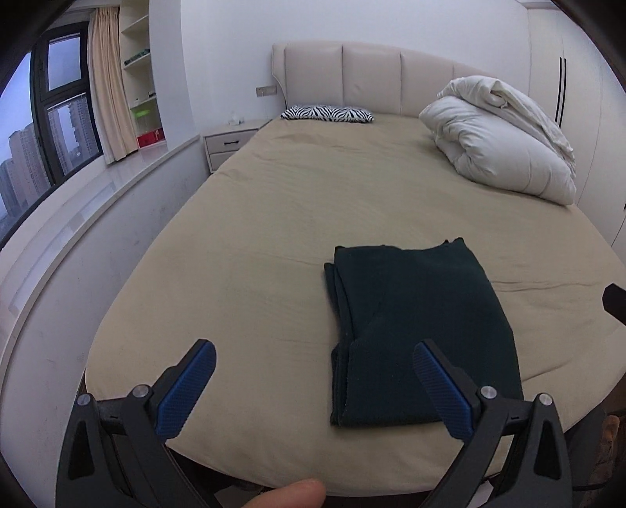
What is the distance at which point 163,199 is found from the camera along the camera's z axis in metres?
1.27

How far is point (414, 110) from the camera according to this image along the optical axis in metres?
1.36

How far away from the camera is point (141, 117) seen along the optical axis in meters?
1.74

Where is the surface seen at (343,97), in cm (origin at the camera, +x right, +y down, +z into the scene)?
(21.8, -120.6, 136.5)

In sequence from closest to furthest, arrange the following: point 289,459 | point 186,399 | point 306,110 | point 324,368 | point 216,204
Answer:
1. point 186,399
2. point 289,459
3. point 324,368
4. point 216,204
5. point 306,110

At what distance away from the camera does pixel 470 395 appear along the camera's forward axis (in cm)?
6.2

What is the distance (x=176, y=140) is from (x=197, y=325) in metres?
2.25

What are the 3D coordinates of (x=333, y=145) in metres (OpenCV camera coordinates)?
(0.080, -0.478, 0.833)

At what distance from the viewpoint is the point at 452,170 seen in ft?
2.20

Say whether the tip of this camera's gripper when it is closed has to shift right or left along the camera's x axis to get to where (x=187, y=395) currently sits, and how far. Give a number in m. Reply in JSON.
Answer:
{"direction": "left", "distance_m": 0.049}

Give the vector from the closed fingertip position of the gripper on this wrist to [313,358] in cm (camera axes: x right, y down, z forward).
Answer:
(0.1, 6.6, 13.0)

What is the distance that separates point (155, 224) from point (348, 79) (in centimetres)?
158.2

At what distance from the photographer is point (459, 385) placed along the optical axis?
6.8 centimetres

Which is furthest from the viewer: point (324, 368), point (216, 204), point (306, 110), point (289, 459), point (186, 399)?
point (306, 110)

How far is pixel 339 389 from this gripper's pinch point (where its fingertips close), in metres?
0.14

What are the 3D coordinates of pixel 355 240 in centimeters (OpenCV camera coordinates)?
(7.4, -5.0, 40.7)

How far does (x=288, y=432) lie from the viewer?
0.20 m

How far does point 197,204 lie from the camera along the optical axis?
0.55m

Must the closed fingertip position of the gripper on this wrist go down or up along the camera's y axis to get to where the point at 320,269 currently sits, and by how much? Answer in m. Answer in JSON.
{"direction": "up", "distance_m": 0.036}

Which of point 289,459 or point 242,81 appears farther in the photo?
point 242,81

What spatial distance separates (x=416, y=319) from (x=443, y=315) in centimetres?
3.5

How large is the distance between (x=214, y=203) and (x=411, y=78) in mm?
1658

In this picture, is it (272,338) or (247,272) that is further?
(247,272)

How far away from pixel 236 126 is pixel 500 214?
185.1cm

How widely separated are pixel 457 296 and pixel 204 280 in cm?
37.2

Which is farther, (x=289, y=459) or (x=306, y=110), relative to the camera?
(x=306, y=110)

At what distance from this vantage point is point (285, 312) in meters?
0.31
